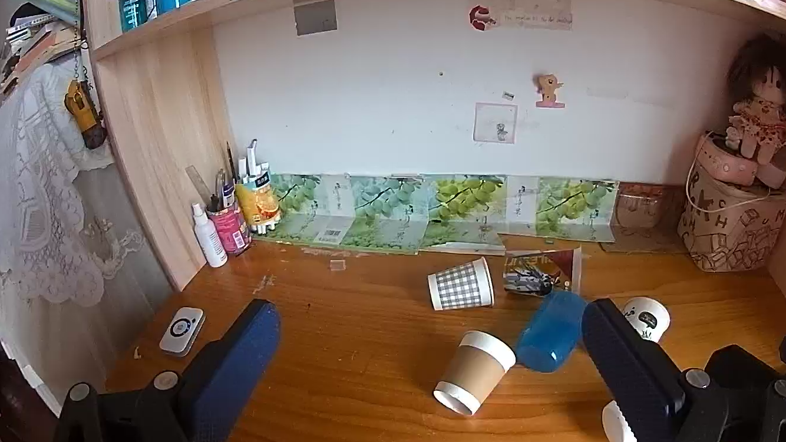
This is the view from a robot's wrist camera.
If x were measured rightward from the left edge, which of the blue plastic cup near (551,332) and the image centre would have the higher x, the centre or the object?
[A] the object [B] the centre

[A] the object

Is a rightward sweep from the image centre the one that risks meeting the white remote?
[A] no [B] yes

[A] no

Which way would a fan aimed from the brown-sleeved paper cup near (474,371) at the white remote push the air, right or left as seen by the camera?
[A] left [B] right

[A] left

